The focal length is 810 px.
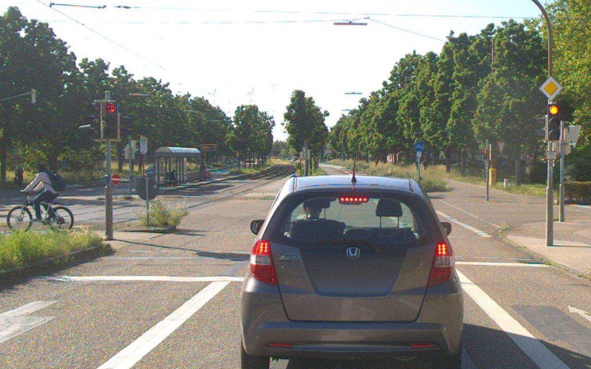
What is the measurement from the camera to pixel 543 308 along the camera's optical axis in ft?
31.4

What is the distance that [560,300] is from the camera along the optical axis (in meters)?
10.3

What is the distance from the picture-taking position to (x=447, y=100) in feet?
244

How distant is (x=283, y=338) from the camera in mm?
5738

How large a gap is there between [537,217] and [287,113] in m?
30.0

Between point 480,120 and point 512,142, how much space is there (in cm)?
252

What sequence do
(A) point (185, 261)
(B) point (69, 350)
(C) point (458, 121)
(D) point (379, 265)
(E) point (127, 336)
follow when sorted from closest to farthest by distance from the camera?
(D) point (379, 265), (B) point (69, 350), (E) point (127, 336), (A) point (185, 261), (C) point (458, 121)

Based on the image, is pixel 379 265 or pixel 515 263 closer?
pixel 379 265

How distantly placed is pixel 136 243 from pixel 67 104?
6310 cm

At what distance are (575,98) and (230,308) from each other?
48.6m

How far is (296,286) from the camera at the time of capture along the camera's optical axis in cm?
573

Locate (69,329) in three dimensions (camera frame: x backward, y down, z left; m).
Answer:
(-8.45, 1.39, 2.25)

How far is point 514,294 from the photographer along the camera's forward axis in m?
10.8

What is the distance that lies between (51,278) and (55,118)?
6061 cm

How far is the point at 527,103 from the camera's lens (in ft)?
168

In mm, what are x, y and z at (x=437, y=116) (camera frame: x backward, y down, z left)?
(-75942, -6114, -13356)

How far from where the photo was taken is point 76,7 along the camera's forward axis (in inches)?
856

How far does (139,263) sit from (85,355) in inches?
301

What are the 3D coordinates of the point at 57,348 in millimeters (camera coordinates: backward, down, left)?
(-7521, 1390, 2107)

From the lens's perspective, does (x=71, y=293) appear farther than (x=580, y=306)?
Yes

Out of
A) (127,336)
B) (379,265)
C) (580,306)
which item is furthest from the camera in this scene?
(580,306)

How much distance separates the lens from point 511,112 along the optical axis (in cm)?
5099
